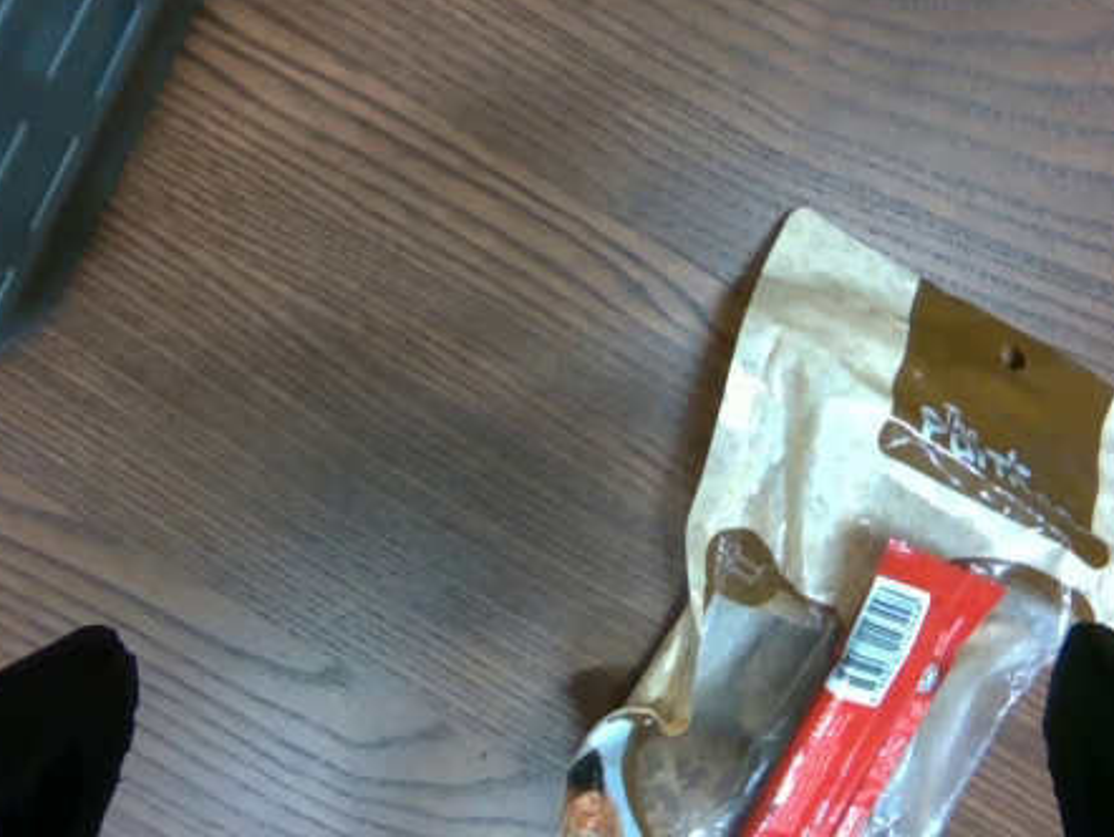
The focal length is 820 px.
Question: I'm wondering whether the barcode is less wide than 33 millimeters. True or false?
Answer: true

Question: So how long's the barcode? (in millimeters) Number only.
Answer: 32

Question: Depth to the brown paper snack pouch, please. (in millimeters) Number only.
Answer: 212

Question: What distance separates the brown paper snack pouch at (916, 429) from the barcode at (895, 608)? (in millimeters) Number only.
Answer: 46

